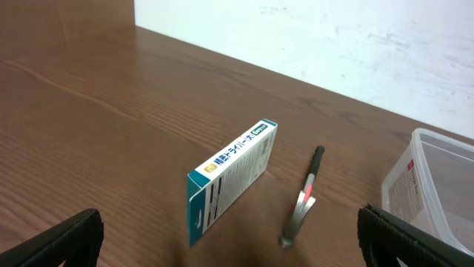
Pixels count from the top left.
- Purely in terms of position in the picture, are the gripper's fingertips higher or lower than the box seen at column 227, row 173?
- Lower.
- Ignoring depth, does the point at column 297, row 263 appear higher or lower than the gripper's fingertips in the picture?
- Lower.
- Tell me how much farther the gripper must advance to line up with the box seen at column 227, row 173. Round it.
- 12 cm forward.
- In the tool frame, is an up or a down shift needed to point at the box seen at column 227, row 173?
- Down.
